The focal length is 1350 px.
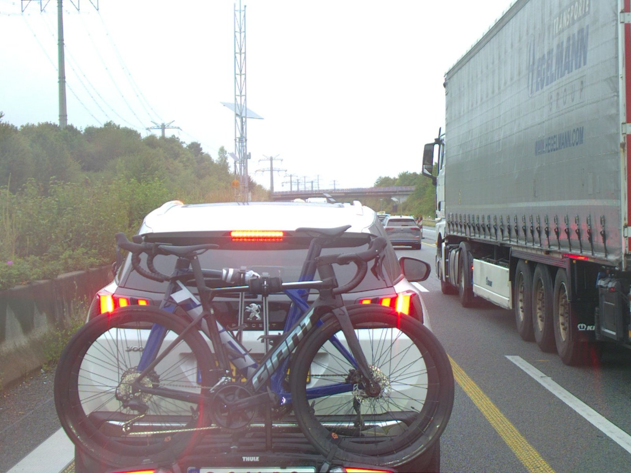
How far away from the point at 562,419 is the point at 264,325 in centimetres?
456

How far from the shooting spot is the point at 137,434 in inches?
217

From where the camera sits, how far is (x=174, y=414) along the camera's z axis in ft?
20.4

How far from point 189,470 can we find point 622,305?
6.39 meters

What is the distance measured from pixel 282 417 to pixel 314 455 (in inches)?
12.9

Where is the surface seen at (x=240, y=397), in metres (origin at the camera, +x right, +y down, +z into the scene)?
(-0.31, 0.66, 5.57)

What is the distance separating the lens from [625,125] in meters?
10.5

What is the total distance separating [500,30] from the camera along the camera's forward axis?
1821cm

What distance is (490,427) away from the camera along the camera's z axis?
9700 mm

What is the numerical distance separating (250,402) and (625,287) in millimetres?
5595

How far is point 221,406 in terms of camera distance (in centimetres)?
553

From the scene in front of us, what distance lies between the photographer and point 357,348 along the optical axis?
5.55 meters

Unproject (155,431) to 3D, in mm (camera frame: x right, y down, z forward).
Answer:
(-669, 813, 5681)

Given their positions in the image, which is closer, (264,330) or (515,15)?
(264,330)

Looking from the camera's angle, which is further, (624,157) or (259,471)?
(624,157)

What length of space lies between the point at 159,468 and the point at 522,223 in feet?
36.0

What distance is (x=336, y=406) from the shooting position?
574 centimetres

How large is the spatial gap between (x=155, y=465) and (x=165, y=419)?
0.51m

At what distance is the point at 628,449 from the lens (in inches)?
344

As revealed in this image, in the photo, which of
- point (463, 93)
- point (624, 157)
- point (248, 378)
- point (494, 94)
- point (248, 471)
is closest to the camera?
point (248, 471)

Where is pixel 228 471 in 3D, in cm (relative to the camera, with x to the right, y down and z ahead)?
(-35, 93, 541)

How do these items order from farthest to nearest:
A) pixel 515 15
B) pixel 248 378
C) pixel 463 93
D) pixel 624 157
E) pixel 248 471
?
pixel 463 93
pixel 515 15
pixel 624 157
pixel 248 378
pixel 248 471

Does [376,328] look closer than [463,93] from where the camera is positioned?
Yes
